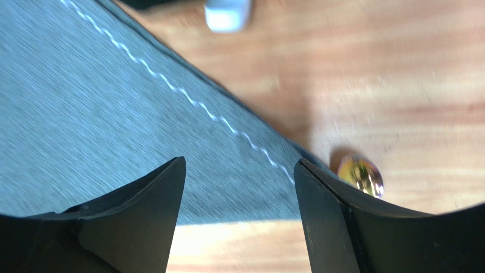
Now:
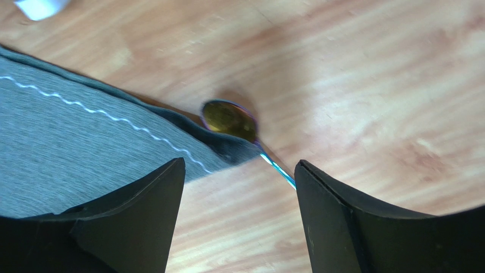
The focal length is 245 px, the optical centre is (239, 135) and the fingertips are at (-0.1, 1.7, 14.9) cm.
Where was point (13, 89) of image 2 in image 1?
[141, 73]
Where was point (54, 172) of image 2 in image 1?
[143, 164]
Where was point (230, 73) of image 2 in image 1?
[371, 133]
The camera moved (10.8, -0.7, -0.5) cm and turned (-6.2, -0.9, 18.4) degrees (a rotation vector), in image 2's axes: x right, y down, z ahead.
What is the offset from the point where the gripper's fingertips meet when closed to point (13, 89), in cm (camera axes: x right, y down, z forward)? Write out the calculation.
Match in image 1: (141, 73)
Lens distortion: small
With the camera's turn undone = (141, 73) rotated by (6.2, 0.9, -18.4) degrees = (124, 80)
Parallax in x = 124 - 13 = 111 px
Pixels from centre = 124 - 239 = -115 px
Depth = (focal length * move right - pixels from centre * move ahead) / parallax = (245 * 10.8 - (-115) * (-0.5)) / 111 = (2646 - 57.5) / 111 = 2588.5 / 111 = 23.3 cm
Right of the camera ~ -21.8 cm
Down from the camera ~ -4.4 cm
Offset = (right, down, depth) - fingertips = (-21.8, -4.4, 23.3) - (-0.1, 1.7, 14.9) = (-21.7, -6.1, 8.4) cm
If I closed now, would that point be between the fingertips? no
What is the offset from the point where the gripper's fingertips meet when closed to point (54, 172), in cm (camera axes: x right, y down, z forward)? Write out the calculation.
Match in image 1: (143, 164)
Lens distortion: small
With the camera's turn undone = (143, 164) rotated by (6.2, 0.9, -18.4) degrees = (158, 165)
Parallax in x = 158 - 54 = 104 px
Pixels from centre = 158 - 239 = -81 px
Depth = (focal length * move right - pixels from centre * move ahead) / parallax = (245 * 10.8 - (-81) * (-0.5)) / 104 = (2646 - 40.5) / 104 = 2605.5 / 104 = 25.1 cm
Right of the camera ~ -19.2 cm
Down from the camera ~ 3.8 cm
Offset = (right, down, depth) - fingertips = (-19.2, 3.8, 25.1) - (-0.1, 1.7, 14.9) = (-19.1, 2.1, 10.2) cm
If I closed now, would that point be between the fingertips? no
